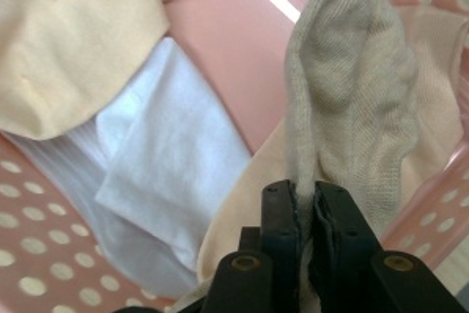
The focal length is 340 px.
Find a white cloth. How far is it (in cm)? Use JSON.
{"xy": [145, 167], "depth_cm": 15.7}
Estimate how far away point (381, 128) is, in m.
0.139
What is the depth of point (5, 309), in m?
0.106
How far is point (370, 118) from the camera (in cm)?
13.3
